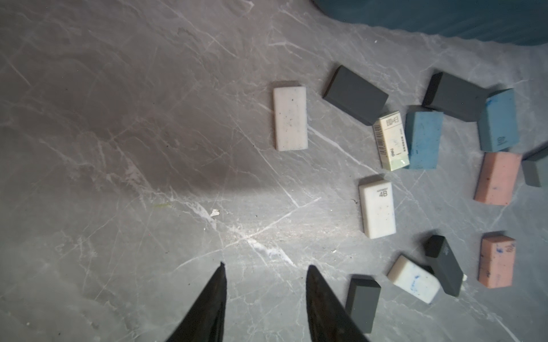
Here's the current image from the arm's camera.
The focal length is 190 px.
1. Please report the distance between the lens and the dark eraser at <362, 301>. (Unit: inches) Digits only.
6.8
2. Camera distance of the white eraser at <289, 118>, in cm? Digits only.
14.5
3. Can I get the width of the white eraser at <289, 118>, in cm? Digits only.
2.5
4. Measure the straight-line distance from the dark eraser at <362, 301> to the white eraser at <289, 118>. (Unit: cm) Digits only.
16.6
